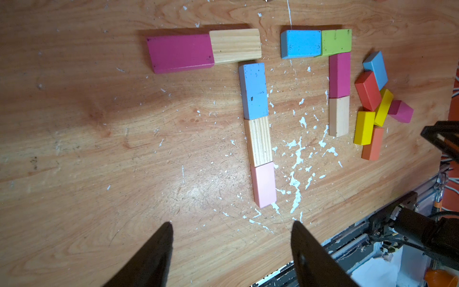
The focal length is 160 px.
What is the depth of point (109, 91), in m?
0.152
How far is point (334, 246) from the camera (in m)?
0.345
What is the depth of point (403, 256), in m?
0.498
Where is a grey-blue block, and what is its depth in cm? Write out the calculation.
Location: (252, 77)
Opposite edges: (241, 92), (266, 90)
Size in pixels = sqrt((266 - 241)**2 + (92 - 90)**2) = 25 px
Physical size ~ 3.2 cm
Depth = focal length * physical size / size in pixels = 160 * 3.2 / 25 = 20.5 cm
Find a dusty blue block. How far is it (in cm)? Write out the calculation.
Location: (373, 63)
Opposite edges: (371, 53), (380, 90)
Size in pixels = sqrt((380 - 371)**2 + (90 - 53)**2) = 38 px
Physical size ~ 6.4 cm
Depth = focal length * physical size / size in pixels = 160 * 6.4 / 38 = 26.9 cm
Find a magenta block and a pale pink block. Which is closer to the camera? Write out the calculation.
Magenta block: pixel (184, 52), depth ~ 15.8 cm
Pale pink block: pixel (263, 181), depth ~ 22.3 cm
Compare the depths: 15.8 < 22.3
Answer: magenta block
